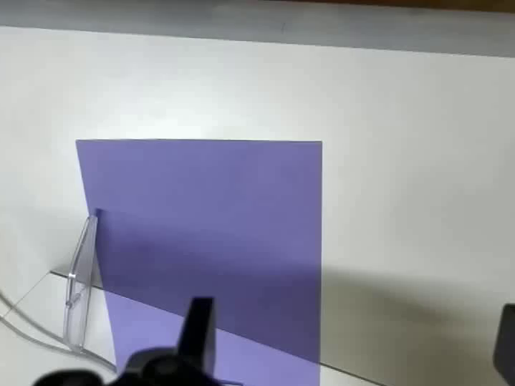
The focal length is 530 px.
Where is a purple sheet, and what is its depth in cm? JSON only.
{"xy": [215, 183], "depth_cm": 55.1}
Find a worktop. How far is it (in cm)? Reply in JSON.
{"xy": [480, 164], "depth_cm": 50.3}
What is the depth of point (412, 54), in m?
0.470
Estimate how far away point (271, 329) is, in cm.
62.0
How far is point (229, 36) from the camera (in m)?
0.485
